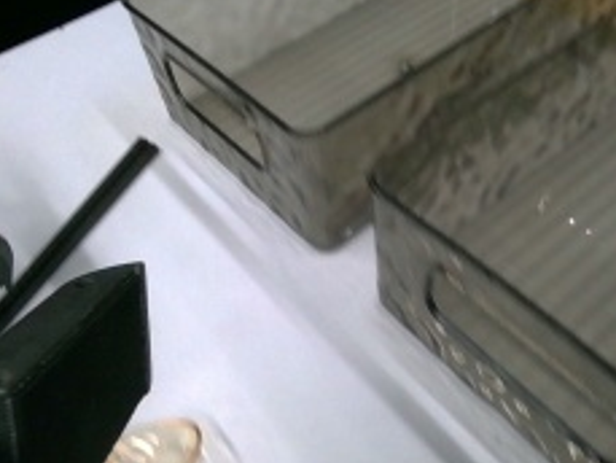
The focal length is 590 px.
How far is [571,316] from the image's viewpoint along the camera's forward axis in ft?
0.796

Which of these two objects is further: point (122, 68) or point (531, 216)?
point (122, 68)

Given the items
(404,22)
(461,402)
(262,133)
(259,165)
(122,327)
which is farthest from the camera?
(404,22)

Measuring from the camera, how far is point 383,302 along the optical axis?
0.834ft

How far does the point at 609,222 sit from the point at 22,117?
34.5 cm

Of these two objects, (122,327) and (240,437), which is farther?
(240,437)

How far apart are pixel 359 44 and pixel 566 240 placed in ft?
0.622

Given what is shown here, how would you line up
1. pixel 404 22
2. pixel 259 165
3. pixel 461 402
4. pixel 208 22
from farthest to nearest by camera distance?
pixel 404 22, pixel 208 22, pixel 259 165, pixel 461 402

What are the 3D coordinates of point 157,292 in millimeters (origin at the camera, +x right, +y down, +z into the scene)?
(-71, 29, 280)

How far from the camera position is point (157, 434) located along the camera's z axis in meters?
0.235

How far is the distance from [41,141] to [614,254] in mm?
322

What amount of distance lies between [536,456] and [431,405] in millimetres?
42

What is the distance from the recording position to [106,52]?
0.410 m

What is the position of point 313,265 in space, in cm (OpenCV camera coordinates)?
(0.3, 1.6, 27.7)

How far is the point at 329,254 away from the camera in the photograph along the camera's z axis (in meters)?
0.280

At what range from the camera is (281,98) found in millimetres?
355

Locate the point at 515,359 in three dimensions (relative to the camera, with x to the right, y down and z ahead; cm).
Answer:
(7.7, 4.7, 21.3)

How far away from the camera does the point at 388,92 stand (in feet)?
0.764

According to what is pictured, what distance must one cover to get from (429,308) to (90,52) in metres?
0.316

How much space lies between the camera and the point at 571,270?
0.256 metres

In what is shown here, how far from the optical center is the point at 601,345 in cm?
23.2

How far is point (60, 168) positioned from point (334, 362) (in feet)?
0.666
